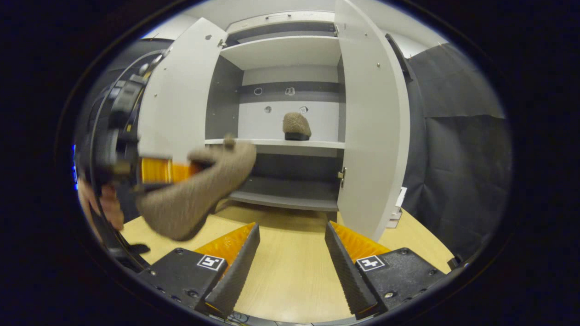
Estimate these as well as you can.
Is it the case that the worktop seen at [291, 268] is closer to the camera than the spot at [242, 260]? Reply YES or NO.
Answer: NO
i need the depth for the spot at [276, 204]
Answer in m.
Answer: 0.410 m or so.
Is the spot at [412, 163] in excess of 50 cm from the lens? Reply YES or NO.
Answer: YES
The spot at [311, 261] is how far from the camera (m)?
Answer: Estimated at 0.299 m.
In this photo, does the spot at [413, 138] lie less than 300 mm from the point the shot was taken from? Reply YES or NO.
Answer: NO
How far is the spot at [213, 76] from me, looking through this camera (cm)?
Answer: 41.6 cm, roughly.
